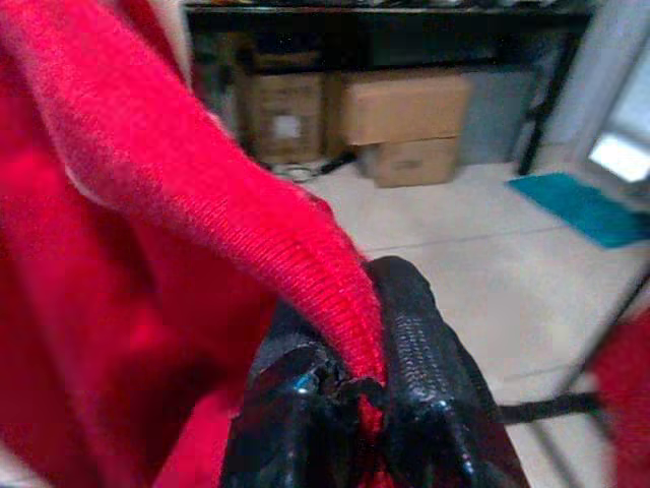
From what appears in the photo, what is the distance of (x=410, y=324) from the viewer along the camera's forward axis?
0.201ft

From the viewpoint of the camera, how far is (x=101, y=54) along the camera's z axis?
0.071 metres

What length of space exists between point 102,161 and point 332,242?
0.041m

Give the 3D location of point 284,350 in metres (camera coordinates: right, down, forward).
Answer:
(-0.006, 0.016, 0.061)

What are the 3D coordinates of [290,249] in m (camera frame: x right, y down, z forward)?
(-0.005, 0.001, 0.062)

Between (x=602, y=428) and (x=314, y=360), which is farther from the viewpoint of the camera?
(x=602, y=428)

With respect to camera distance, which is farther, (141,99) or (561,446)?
(561,446)

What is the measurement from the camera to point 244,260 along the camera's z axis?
6.3 centimetres

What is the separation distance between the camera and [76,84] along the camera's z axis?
69 millimetres

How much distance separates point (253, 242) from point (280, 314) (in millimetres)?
13

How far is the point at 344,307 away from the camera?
0.061 meters

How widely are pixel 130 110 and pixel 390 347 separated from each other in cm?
5.6

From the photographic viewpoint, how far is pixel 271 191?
6.6cm

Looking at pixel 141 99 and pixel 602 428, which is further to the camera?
pixel 602 428

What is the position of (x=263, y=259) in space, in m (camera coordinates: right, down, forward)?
(-0.009, 0.003, 0.062)

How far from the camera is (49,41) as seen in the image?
72mm

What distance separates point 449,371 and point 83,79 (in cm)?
7.5

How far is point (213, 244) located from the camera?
0.210 feet

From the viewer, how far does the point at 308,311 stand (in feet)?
0.204
